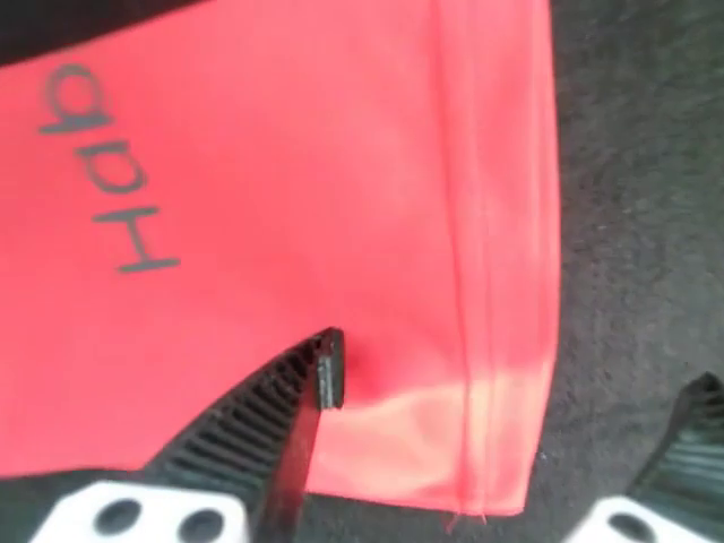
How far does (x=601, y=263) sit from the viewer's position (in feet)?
0.485

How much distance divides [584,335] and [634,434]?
0.039 m

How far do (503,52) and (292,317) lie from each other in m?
0.089

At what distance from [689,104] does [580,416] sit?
96 mm

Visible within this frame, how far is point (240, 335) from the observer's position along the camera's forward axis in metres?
0.148

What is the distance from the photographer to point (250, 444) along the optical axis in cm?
9.3

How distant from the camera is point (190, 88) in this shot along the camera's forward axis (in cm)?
13.1

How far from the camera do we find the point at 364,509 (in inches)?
6.99

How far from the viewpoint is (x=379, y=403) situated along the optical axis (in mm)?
152

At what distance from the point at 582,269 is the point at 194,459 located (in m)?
0.115

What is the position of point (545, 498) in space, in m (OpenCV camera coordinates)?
(0.058, 0.076, 0.172)

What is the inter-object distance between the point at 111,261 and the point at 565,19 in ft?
0.450

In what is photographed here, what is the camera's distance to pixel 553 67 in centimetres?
13.1

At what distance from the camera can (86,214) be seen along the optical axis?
0.463 feet

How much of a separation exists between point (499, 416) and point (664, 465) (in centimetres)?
7.0

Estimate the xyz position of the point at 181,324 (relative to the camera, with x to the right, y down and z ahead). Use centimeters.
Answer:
(-5.5, 1.5, 14.8)

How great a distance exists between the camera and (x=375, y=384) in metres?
0.150

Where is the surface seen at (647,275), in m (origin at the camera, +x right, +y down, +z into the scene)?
(0.080, 0.001, 0.148)
